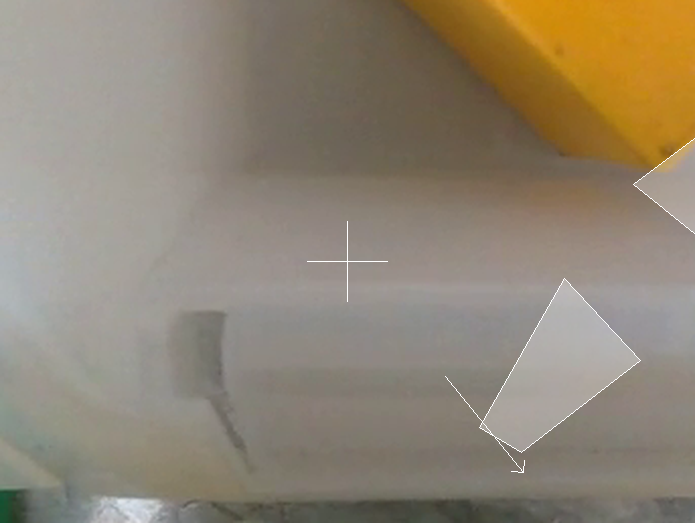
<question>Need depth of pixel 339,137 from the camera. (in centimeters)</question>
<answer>9.1 cm</answer>
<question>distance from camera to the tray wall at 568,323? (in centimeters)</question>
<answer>8.8 cm</answer>
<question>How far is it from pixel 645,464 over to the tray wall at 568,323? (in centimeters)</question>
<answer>2.5 cm</answer>
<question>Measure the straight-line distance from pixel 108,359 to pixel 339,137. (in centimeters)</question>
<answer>3.8 cm</answer>
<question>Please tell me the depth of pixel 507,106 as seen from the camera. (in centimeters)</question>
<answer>9.0 cm</answer>
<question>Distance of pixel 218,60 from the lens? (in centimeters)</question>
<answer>9.0 cm</answer>
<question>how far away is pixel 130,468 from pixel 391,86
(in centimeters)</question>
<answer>5.7 cm</answer>
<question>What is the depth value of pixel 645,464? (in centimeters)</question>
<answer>9.8 cm</answer>
